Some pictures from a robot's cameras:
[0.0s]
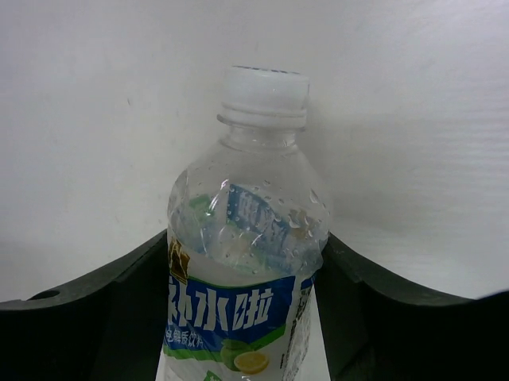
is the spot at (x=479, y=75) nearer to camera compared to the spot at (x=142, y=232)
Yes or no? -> yes
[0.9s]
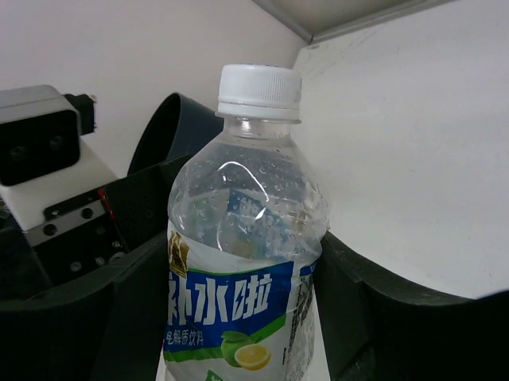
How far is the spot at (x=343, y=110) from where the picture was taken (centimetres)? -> ~57.6 cm
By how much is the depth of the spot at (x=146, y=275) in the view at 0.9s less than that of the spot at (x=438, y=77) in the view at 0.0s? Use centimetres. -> 2.9 cm
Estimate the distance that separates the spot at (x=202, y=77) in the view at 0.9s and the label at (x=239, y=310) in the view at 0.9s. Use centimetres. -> ~66.8 cm
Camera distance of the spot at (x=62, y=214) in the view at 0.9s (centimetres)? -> ~16.8 cm
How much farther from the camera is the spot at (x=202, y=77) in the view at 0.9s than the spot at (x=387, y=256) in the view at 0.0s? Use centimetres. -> 52.9 cm
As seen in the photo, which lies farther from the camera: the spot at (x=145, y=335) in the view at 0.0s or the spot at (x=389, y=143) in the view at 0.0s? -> the spot at (x=389, y=143) in the view at 0.0s
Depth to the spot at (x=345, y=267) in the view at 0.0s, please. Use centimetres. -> ~9.3 cm
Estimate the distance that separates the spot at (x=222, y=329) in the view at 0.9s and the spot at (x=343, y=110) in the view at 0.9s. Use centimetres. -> ~53.9 cm
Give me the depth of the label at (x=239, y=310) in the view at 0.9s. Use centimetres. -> ~10.3 cm
